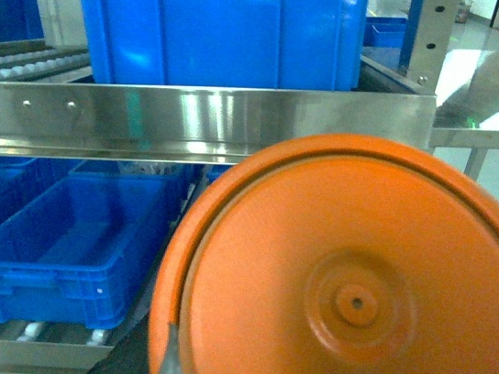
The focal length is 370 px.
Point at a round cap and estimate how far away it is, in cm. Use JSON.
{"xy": [338, 254], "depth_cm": 11.1}
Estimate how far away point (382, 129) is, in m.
0.446
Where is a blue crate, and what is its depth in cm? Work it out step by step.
Position in the image: (228, 11)
Endpoints: (82, 6), (364, 14)
Size in pixels = √((364 - 82)² + (14 - 6)²) = 282 px
Physical size ≈ 32.0 cm
Distance = focal length × physical size / size in pixels = 370 × 32.0 / 282 = 42.0 cm
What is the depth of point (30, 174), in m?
1.210
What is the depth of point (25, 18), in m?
1.209
